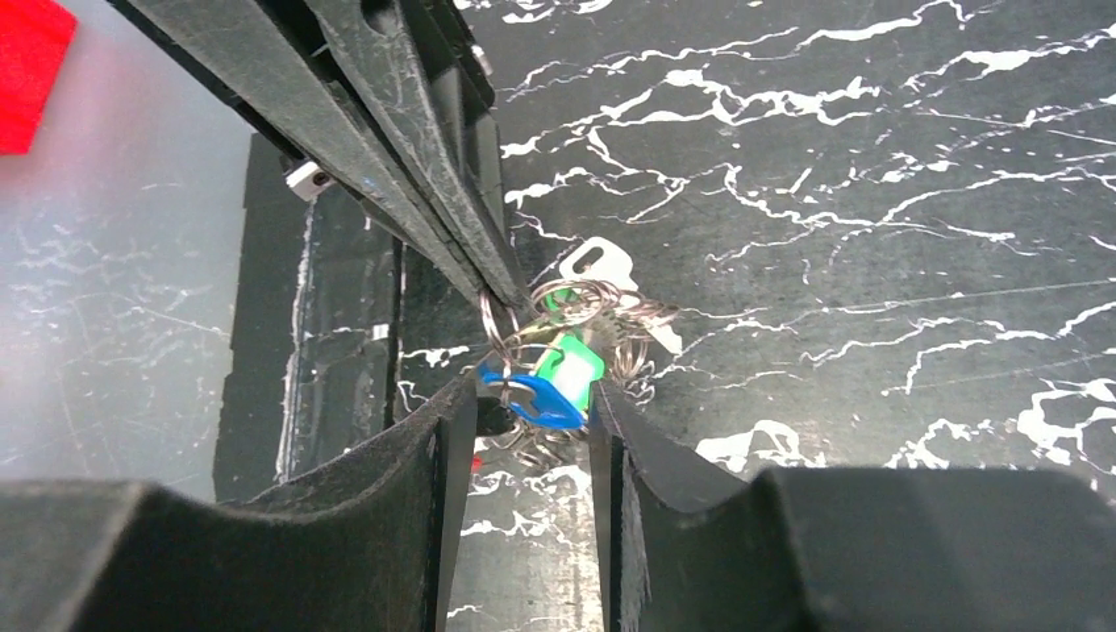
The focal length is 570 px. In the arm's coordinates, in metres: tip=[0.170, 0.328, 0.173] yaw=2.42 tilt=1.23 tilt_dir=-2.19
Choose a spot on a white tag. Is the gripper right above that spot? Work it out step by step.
White tag: pixel (617, 263)
Where the gripper would land: (622, 454)
Gap right in the image ≈ 0.003 m
Gap up in the image ≈ 0.104 m
Image right, in the arm's axes = (cos(yaw), sin(yaw)) = (cos(2.42), sin(2.42)) = (-0.751, 0.661)
Image up, in the arm's axes = (-sin(yaw), cos(yaw)) = (-0.661, -0.751)
Move = gap right · image right + gap up · image up = 0.003 · (-0.751, 0.661) + 0.104 · (-0.661, -0.751) = (-0.071, -0.076) m
Target = tip + move = (0.170, 0.328) + (-0.071, -0.076) = (0.099, 0.252) m
Distance to move = √((-0.071)² + (-0.076)²) = 0.104 m
Lined up (within 0.02 m)? 0.104 ≥ 0.02, so no
